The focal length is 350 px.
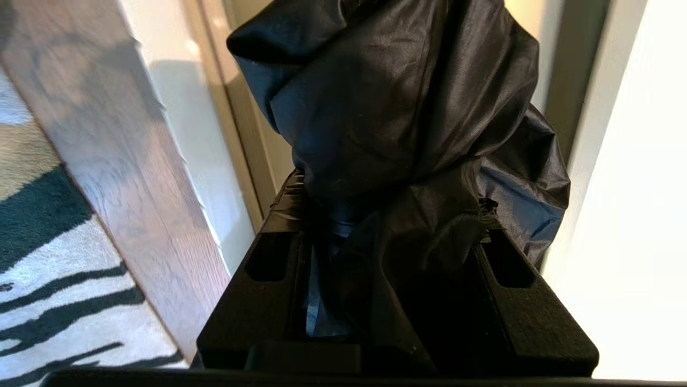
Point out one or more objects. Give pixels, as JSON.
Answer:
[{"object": "umbrella", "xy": [396, 118]}]

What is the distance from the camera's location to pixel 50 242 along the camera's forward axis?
0.53 metres

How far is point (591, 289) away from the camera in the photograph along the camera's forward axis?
258 mm

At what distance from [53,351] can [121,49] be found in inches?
22.08

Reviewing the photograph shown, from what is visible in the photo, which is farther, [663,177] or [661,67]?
[663,177]

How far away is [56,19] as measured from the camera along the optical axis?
413 mm

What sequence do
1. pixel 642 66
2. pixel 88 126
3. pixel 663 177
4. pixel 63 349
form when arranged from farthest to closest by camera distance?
pixel 63 349 > pixel 88 126 > pixel 663 177 > pixel 642 66

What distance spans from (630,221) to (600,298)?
0.249 ft

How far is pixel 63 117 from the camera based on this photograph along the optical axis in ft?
1.52

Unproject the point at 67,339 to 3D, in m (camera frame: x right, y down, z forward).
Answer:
(-0.503, 0.263, 0.620)

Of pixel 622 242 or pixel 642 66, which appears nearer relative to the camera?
pixel 642 66

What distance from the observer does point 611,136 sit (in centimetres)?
18.6

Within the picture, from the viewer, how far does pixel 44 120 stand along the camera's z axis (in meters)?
0.46

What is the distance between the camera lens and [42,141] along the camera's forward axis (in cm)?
46.7

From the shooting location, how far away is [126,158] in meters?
0.51

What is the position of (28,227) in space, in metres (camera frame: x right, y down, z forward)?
(-0.475, 0.050, 0.512)

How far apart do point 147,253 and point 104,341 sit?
21.2 cm

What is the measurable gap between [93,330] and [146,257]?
0.18m
